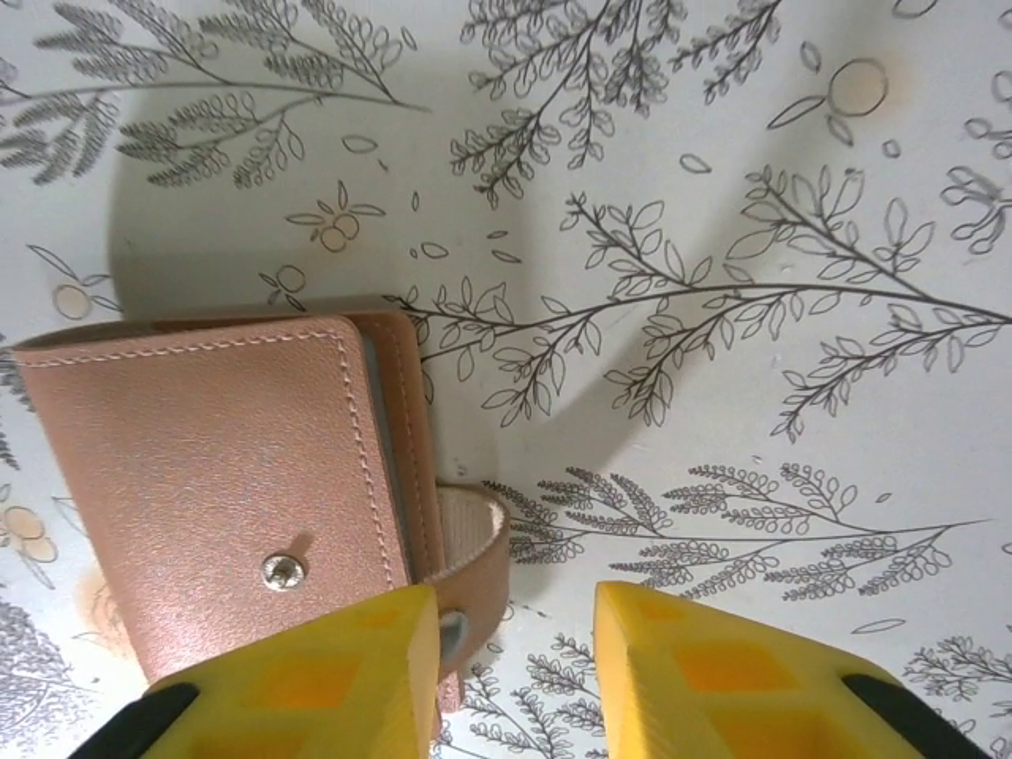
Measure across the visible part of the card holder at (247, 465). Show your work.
Physical size ≈ 8.9 cm
Opposite edges: (83, 524), (502, 506)
Size in pixels = √((502 - 83)² + (524 - 506)²) = 419 px
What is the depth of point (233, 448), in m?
0.118
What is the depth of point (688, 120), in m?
0.106
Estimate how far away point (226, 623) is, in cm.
13.4
